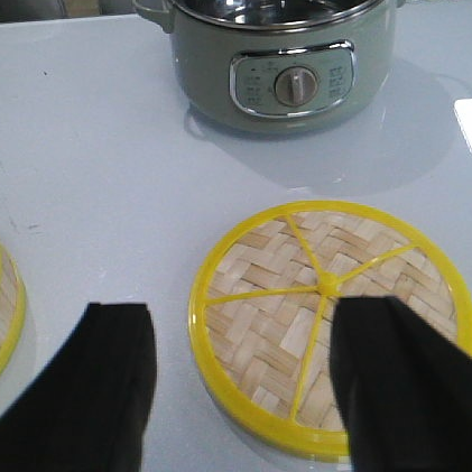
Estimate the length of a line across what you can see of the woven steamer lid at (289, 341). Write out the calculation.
True size ≈ 22.1 cm
Endpoints: (216, 400), (423, 235)
Size in the image = √((423 - 216)² + (400 - 235)²) = 265 px
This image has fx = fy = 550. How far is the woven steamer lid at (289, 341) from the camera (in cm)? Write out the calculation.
Distance from the camera = focal length × true size / size in the image = 550 × 22.1 / 265 = 45.9 cm
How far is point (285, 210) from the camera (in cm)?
50.6
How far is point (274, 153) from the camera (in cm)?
58.9
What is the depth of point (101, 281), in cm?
49.4
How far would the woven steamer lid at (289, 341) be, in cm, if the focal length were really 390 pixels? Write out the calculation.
Distance from the camera = focal length × true size / size in the image = 390 × 22.1 / 265 = 32.5 cm
